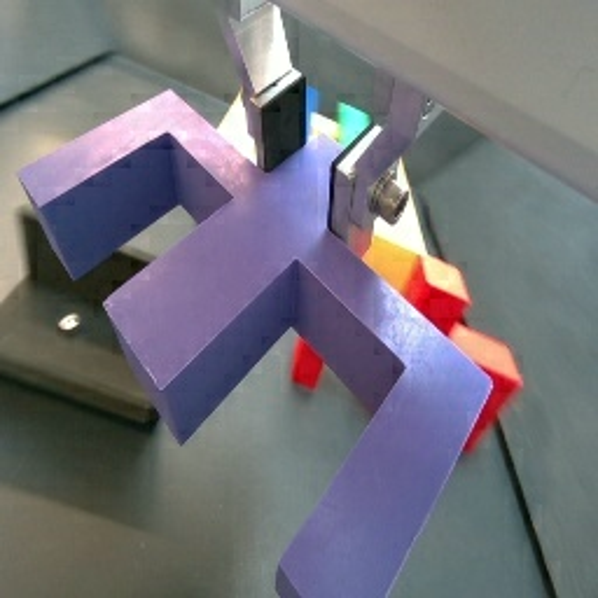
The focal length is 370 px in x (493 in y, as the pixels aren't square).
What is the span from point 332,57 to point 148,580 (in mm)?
576

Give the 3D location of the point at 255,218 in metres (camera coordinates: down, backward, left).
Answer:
(-0.021, -0.129, 0.013)

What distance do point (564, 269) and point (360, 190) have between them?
14.21 inches

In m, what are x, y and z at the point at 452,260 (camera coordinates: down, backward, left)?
(-0.038, -0.479, -0.211)

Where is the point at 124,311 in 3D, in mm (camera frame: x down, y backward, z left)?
(3, -107, 49)

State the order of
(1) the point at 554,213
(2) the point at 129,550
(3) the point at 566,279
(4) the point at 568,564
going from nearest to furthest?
(2) the point at 129,550
(4) the point at 568,564
(3) the point at 566,279
(1) the point at 554,213

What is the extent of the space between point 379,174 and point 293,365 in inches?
7.67

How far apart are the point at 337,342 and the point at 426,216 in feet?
1.650

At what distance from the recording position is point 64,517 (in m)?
0.185

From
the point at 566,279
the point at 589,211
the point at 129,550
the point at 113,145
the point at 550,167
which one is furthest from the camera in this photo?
the point at 589,211

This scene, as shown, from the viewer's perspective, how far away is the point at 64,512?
0.187 meters

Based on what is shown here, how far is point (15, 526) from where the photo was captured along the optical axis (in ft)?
0.581

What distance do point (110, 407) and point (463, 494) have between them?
0.253m

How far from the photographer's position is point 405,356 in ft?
0.355

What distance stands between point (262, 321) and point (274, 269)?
14 millimetres

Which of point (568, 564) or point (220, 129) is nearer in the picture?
point (568, 564)

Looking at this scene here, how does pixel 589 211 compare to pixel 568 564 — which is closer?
pixel 568 564

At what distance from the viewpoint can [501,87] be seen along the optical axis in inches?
2.49

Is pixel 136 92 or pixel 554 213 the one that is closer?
pixel 554 213

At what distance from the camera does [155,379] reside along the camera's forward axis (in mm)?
98

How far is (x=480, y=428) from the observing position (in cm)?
28.4

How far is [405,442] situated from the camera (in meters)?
0.096

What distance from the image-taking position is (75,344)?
0.784 feet
